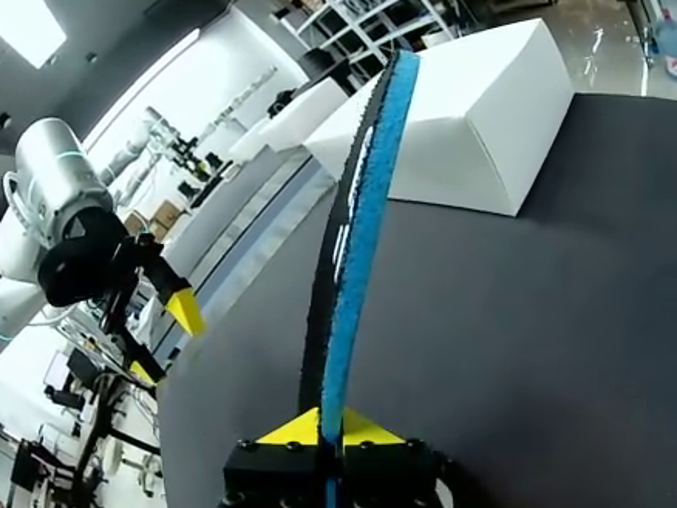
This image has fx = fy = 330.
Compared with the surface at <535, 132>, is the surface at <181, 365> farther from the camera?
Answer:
Yes
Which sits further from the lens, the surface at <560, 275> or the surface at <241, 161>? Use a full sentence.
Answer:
In terms of distance to the camera, between the surface at <241, 161> and the surface at <560, 275> the larger belongs to the surface at <241, 161>.
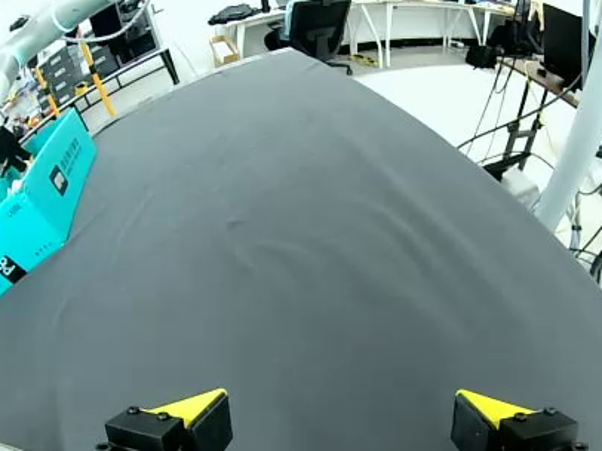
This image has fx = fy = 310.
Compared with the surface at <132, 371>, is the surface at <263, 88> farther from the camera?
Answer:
Yes
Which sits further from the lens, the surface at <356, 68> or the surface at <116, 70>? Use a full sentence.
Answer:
In terms of distance to the camera, between the surface at <116, 70> and the surface at <356, 68> the larger belongs to the surface at <356, 68>.
